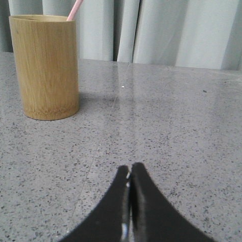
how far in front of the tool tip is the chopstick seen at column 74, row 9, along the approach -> 241 mm in the pointing direction.
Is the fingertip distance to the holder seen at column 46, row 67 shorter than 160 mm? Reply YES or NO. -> NO.
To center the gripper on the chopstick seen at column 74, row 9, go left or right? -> Left.
